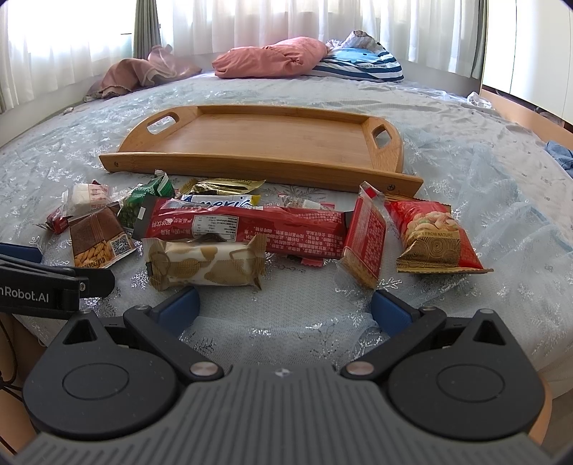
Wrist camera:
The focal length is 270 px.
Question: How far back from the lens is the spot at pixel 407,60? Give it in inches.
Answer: Around 52.1 inches.

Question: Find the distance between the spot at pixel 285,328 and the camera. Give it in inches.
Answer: Approximately 5.1 inches.

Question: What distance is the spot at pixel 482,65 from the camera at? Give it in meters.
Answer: Approximately 1.117 meters.

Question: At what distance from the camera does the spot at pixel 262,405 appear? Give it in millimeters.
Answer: I'd say 45 millimeters.

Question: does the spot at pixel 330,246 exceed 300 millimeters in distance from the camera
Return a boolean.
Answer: False

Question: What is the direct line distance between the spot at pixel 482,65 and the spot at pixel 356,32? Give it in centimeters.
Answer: Straight line: 89.8 centimeters.

